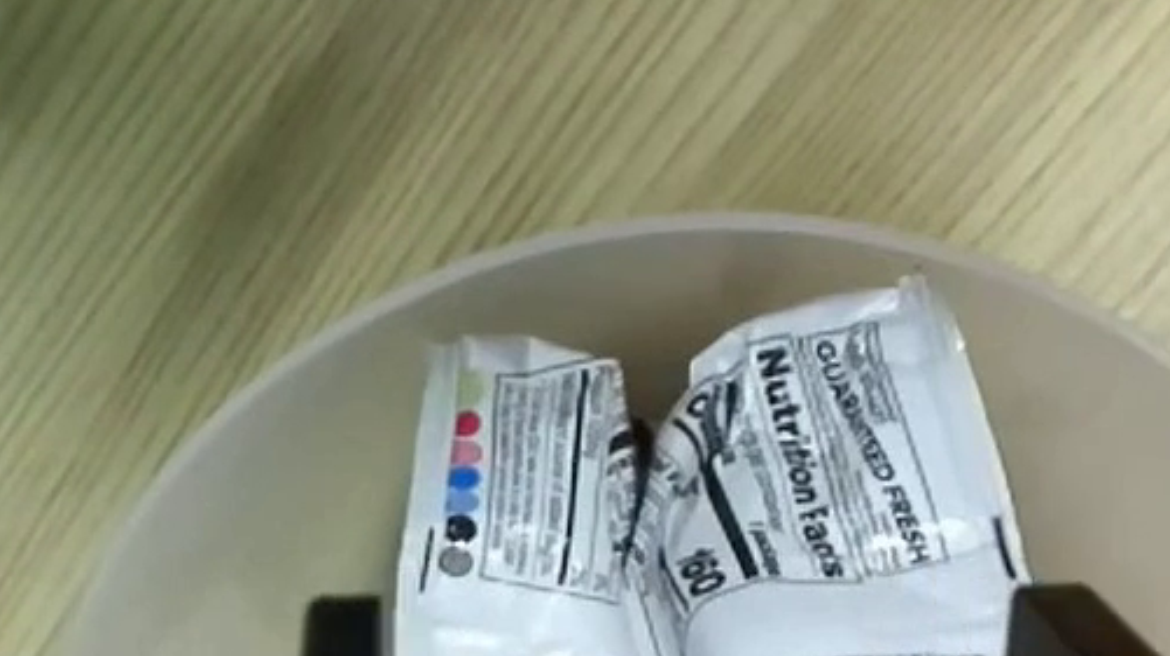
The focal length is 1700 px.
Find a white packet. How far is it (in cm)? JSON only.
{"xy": [823, 540], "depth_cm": 27.1}
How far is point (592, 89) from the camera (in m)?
0.302
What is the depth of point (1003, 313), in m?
0.236
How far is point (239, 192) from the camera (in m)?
0.315
